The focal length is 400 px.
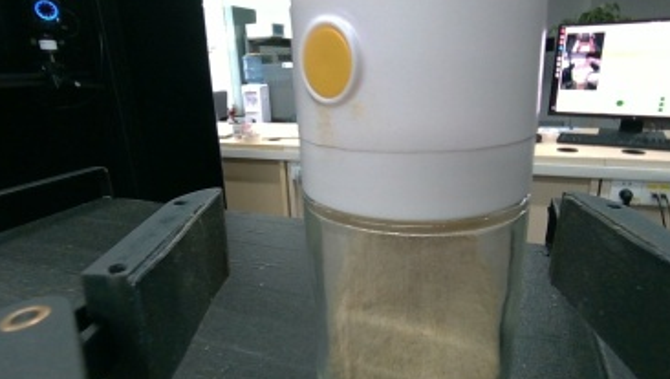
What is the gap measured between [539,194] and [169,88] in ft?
4.117

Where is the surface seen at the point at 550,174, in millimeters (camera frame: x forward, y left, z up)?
(1179, -654, 45)

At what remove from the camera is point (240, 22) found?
14.960 feet

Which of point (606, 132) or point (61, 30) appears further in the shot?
point (606, 132)

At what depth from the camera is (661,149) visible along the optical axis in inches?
46.50

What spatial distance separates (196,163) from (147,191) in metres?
0.195

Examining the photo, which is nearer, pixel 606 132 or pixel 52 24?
pixel 52 24

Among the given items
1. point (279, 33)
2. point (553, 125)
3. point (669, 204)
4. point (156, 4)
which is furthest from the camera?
point (279, 33)

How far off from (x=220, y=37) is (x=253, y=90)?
76.4 cm

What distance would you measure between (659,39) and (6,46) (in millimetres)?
1984

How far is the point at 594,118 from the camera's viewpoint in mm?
1430

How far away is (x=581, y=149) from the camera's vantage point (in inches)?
49.11

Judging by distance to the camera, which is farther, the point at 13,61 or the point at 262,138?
the point at 262,138

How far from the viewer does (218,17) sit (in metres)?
4.374

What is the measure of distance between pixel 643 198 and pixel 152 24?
157.8cm

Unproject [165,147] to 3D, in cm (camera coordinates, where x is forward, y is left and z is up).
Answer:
(137.5, 57.8, 14.4)

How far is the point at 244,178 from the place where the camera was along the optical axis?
1680 mm

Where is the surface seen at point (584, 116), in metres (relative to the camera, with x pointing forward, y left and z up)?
(1.437, -0.934, 0.274)

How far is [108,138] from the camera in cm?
127.1

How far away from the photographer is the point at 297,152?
153.6cm

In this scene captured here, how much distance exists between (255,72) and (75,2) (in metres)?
3.437

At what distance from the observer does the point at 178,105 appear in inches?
54.25

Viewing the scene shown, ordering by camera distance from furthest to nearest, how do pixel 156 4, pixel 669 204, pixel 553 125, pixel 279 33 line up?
pixel 279 33, pixel 553 125, pixel 156 4, pixel 669 204
